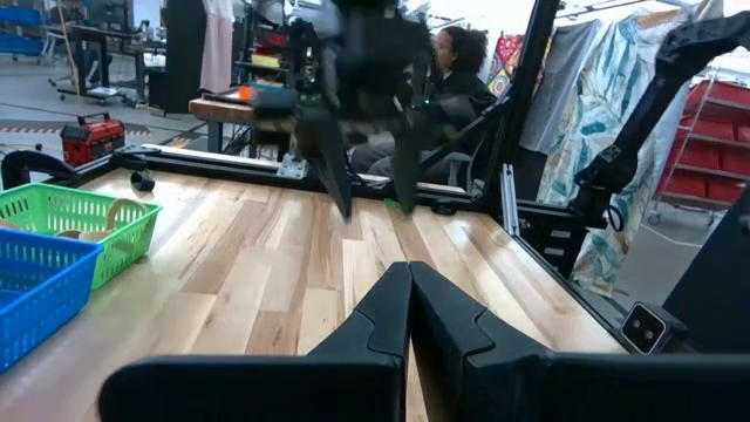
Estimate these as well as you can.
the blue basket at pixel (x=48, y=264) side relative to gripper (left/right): left
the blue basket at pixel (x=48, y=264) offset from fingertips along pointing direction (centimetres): 19.9
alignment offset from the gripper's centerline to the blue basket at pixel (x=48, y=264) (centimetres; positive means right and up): -30.1, -10.0
